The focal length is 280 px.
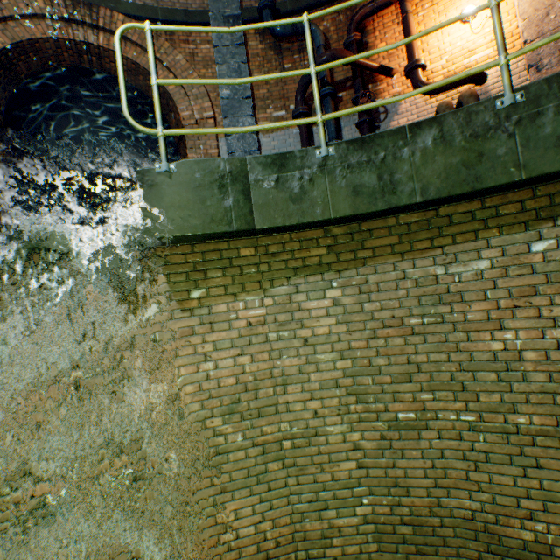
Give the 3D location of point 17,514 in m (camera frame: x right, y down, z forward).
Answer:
(-1.98, 1.78, 2.12)

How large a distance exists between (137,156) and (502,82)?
11612 millimetres

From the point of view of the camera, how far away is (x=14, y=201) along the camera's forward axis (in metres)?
7.41

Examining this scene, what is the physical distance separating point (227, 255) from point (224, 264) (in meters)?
0.09

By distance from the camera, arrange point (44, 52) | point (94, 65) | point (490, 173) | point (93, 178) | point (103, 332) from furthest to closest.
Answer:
point (93, 178), point (94, 65), point (44, 52), point (103, 332), point (490, 173)

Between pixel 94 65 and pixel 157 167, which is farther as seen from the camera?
pixel 94 65

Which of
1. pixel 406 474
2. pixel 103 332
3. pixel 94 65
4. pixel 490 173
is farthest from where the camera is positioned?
pixel 94 65

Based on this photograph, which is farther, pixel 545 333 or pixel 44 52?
pixel 44 52

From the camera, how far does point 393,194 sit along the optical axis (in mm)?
2461

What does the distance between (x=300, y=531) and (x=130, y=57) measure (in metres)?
8.38

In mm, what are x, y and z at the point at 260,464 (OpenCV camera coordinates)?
(-197, 1846, 2807)

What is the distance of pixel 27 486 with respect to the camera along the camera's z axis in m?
2.16

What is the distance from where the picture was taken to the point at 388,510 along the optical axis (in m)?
2.78

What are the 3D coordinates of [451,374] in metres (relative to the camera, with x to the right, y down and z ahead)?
(1.61, 0.89, 2.64)

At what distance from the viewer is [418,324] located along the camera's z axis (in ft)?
8.94

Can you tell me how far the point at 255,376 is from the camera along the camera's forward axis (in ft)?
9.34

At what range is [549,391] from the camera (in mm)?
2348

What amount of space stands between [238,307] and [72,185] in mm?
12468

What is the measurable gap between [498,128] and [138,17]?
721 cm

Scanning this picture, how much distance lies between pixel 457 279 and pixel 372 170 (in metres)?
1.28

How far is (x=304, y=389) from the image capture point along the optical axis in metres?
2.87

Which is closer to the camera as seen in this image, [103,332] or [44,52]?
[103,332]

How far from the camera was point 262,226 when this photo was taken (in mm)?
2600
